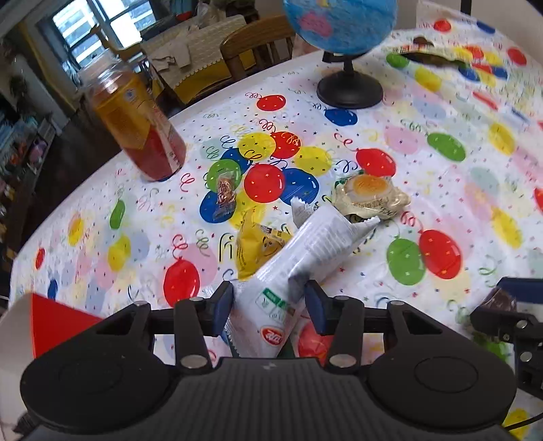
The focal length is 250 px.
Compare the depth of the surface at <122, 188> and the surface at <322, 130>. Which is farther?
The surface at <122, 188>.
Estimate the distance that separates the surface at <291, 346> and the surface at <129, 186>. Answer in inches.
12.1 in.
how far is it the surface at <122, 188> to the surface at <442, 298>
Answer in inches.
16.2 in.
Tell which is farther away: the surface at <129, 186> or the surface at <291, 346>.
The surface at <129, 186>.
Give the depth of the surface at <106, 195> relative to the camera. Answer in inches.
13.3 in.
